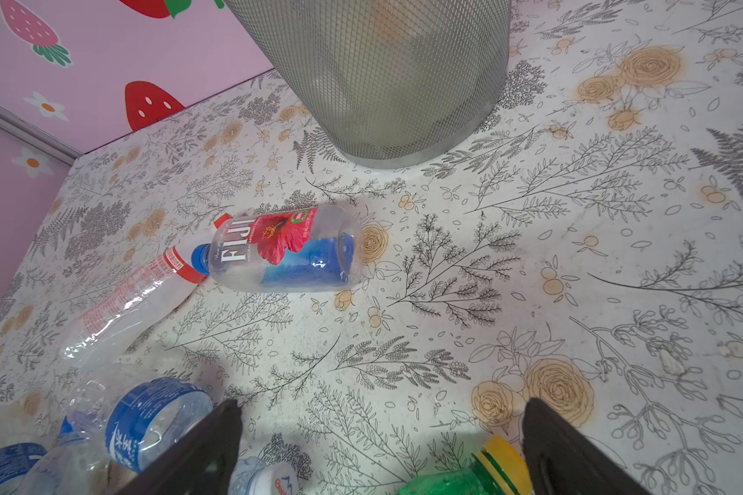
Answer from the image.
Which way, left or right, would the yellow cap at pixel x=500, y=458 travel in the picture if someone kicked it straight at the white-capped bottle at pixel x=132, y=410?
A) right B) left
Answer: B
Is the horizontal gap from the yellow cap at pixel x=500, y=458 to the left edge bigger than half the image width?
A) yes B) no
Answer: A
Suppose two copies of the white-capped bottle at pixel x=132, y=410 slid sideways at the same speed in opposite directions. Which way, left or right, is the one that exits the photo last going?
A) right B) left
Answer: A
